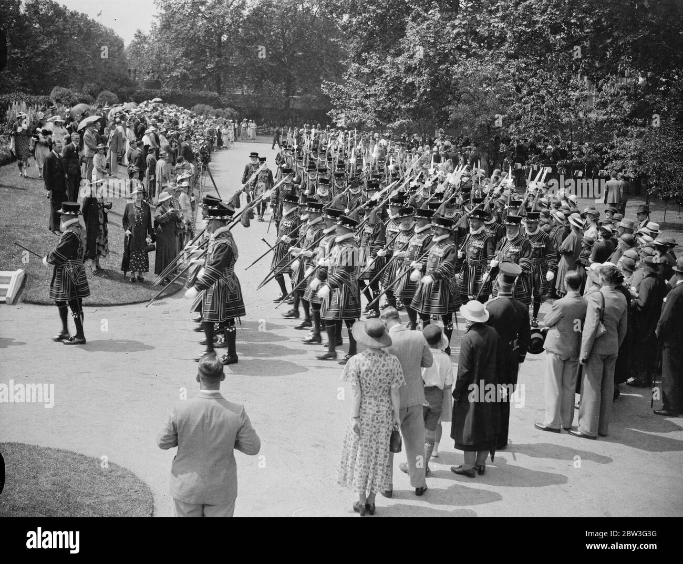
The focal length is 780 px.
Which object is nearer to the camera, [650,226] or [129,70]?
[650,226]

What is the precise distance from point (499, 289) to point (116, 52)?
56829 mm

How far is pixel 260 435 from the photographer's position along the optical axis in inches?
346

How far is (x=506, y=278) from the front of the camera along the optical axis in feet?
28.7

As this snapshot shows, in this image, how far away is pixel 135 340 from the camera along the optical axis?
12.0 metres

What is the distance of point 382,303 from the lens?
14.9 meters

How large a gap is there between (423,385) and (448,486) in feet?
3.52

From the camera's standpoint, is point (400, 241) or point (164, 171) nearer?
point (400, 241)

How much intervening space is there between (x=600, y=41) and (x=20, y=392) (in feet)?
65.0

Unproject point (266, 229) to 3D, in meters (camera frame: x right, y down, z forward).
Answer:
(-2.15, -1.50, 22.50)

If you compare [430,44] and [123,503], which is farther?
[430,44]

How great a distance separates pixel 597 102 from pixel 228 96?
120 ft

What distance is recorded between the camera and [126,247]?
15.3 m

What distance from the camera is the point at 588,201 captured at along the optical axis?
92.5 ft

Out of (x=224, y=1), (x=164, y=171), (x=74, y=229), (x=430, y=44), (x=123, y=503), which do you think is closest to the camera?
(x=123, y=503)

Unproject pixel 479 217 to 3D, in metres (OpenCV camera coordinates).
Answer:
(2.32, -1.09, 13.14)

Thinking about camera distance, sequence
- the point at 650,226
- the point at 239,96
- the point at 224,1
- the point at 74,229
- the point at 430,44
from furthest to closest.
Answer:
the point at 239,96 → the point at 224,1 → the point at 430,44 → the point at 650,226 → the point at 74,229

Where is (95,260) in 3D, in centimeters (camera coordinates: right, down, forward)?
(-483, -43, 1537)

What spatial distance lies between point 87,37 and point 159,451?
38.4 m

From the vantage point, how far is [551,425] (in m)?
9.55

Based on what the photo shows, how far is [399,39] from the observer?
3712cm

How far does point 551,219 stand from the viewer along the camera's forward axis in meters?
16.0
